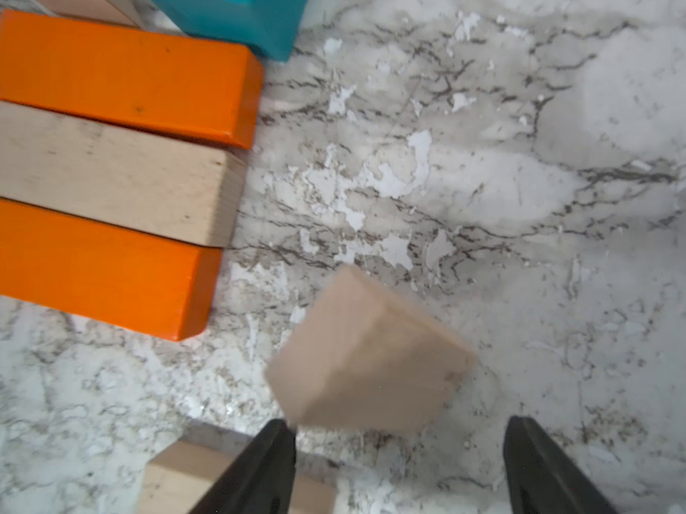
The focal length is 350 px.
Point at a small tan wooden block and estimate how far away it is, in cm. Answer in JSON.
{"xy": [106, 173], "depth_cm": 11.0}
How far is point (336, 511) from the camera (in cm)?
11.5
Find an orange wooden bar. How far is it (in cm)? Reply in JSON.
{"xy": [130, 279], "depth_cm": 10.7}
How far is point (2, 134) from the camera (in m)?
0.113
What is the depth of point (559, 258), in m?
0.117
